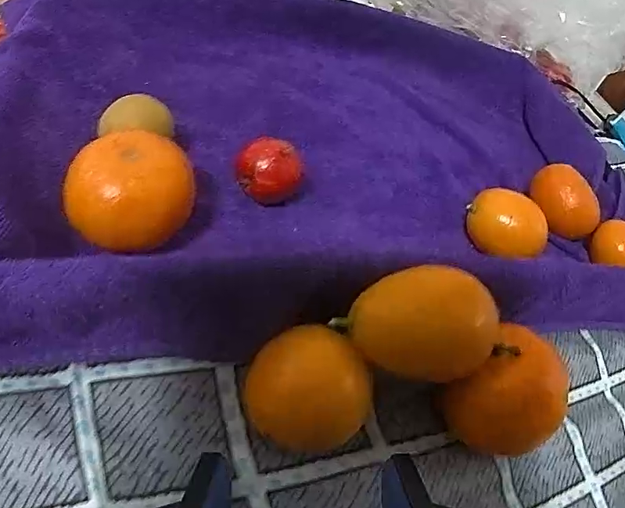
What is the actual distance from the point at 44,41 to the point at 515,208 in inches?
8.33

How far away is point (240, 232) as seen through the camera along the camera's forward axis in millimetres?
167

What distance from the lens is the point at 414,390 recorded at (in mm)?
153

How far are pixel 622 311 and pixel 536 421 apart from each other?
0.396ft

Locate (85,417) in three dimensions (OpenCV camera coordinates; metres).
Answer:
(-0.061, 0.041, 0.112)

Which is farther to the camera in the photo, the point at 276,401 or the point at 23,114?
the point at 23,114

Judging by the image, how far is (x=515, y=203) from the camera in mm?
192

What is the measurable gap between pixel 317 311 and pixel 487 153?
0.589 feet

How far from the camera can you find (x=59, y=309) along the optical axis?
0.103 metres

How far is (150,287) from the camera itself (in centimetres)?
11.0

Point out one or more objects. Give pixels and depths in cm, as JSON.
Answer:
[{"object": "small yellow-green fruit", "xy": [136, 117], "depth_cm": 16.0}, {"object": "purple terry towel", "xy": [314, 68], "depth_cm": 26.4}, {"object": "small red fruit", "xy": [269, 170], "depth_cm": 16.8}]

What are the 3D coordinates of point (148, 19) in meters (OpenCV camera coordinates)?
(-0.085, -0.130, 0.227)

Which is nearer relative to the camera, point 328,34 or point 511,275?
point 511,275

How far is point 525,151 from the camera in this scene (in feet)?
0.953

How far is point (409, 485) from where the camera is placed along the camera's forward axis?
9.4 cm

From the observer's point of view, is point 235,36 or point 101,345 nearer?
point 101,345

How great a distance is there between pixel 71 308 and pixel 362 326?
0.071 metres

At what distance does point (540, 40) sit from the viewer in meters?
0.333
